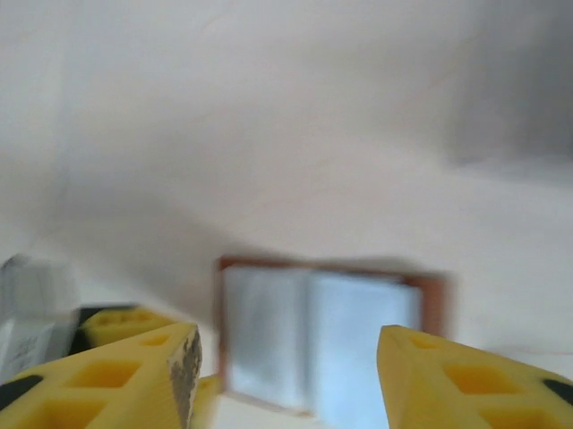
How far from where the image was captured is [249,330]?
257 mm

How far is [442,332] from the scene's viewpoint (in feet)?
0.643

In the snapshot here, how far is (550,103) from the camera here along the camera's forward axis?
6.69 inches

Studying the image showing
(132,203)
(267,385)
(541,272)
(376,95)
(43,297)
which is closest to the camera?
(43,297)

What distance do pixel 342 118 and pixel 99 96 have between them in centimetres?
25.7

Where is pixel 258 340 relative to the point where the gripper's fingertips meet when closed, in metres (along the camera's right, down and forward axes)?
(-0.020, 0.057, 0.158)

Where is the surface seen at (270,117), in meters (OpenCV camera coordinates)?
(-0.010, -0.069, 0.248)

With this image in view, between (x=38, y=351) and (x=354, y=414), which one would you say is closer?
(x=38, y=351)

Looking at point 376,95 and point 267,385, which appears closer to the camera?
point 376,95

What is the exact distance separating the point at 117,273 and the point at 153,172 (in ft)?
0.355

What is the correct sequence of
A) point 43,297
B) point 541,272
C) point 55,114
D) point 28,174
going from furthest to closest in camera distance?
point 28,174
point 55,114
point 541,272
point 43,297

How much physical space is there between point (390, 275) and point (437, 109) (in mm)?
99

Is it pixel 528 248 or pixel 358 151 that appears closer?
pixel 528 248

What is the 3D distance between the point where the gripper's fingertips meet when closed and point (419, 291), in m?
0.132

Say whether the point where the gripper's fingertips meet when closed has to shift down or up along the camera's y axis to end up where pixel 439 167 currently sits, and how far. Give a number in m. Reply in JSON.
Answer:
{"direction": "up", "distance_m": 0.060}

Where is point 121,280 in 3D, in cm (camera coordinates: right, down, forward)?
(-15.6, 6.3, 33.5)

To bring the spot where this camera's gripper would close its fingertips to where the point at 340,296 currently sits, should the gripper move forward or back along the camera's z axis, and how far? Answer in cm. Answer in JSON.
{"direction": "forward", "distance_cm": 12.7}

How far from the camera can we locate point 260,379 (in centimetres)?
25.1

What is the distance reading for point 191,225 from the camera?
288 mm

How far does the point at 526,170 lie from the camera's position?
0.175 meters

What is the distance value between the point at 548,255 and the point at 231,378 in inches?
8.72

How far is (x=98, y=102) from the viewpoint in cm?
34.5

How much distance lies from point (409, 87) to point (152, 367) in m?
0.196

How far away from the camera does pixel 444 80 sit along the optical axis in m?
0.193

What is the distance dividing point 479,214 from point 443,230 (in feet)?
0.065

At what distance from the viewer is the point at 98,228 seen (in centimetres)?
35.0

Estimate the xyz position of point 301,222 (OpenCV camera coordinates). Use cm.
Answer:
(1.1, 0.6, 23.9)
